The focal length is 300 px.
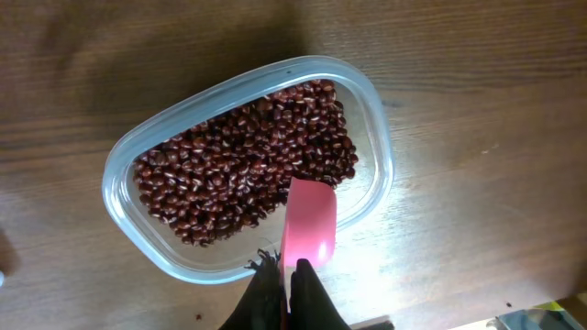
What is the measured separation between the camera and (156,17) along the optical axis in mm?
183

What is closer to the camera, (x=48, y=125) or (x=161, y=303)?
(x=48, y=125)

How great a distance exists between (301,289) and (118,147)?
0.396 ft

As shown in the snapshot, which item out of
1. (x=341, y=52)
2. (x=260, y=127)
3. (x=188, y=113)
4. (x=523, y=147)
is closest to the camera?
(x=188, y=113)

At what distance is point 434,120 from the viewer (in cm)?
26.0

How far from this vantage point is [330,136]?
21.1 cm

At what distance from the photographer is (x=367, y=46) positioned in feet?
0.713

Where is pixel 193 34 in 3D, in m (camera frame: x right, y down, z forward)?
(-0.063, -0.084, 0.191)

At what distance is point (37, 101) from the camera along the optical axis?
0.191 metres

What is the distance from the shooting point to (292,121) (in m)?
0.199

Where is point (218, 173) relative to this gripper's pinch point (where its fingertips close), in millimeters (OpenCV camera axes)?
(-47, -29, 100)

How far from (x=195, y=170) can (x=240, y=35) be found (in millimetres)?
94

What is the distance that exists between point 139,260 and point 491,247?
400 millimetres

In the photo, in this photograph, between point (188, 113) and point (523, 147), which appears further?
point (523, 147)

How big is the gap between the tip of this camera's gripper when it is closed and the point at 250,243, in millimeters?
199

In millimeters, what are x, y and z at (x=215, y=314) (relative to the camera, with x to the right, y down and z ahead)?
(-84, 166, 326)

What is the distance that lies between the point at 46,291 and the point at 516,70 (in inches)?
18.04

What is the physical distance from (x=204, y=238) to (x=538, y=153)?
338 millimetres

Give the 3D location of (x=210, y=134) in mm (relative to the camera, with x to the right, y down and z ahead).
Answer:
(-47, -18, 175)

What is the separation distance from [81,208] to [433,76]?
301 millimetres

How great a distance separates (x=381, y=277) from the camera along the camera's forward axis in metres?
0.352

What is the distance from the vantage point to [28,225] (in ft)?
0.761

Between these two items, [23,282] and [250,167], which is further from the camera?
[23,282]

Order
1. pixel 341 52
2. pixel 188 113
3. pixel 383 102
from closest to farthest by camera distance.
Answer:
pixel 188 113
pixel 341 52
pixel 383 102

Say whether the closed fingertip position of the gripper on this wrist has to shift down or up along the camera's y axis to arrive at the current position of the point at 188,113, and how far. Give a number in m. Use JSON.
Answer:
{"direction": "up", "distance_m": 0.060}

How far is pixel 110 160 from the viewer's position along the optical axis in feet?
0.480

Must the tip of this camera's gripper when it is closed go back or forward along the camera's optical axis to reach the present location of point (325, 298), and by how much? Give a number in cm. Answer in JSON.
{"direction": "back", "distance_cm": 2.8}
